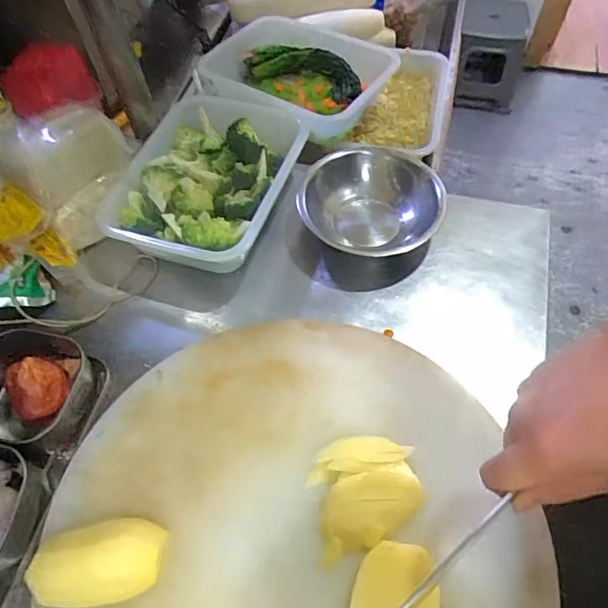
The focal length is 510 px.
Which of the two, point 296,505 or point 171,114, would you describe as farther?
point 171,114

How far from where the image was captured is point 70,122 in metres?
0.55

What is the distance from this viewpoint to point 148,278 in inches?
23.81

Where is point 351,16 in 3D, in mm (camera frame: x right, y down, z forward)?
(72, -441, 787)

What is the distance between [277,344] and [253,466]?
0.12m

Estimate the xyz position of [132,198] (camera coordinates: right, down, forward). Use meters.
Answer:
(-0.202, -0.124, 0.606)

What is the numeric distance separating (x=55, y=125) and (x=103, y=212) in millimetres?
102

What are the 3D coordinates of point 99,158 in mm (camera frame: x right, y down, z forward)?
(-224, -160, 563)

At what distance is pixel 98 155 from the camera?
559 mm

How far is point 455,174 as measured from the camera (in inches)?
65.34

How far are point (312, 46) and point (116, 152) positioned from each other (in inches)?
14.17

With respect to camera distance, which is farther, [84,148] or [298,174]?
[298,174]

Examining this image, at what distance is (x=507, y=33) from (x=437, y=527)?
5.732 ft

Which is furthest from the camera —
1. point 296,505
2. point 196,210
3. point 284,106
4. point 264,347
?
point 284,106

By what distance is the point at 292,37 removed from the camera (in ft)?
2.52

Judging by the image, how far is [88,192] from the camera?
0.58 m

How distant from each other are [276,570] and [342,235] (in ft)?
1.19

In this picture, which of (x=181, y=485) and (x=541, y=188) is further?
(x=541, y=188)

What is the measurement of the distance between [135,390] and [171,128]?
1.099 feet

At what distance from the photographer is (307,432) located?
0.47m

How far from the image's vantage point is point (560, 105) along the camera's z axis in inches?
70.15

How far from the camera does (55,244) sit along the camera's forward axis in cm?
59.1

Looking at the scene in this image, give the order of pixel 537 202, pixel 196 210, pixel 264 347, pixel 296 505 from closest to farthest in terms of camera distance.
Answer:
pixel 296 505 → pixel 264 347 → pixel 196 210 → pixel 537 202
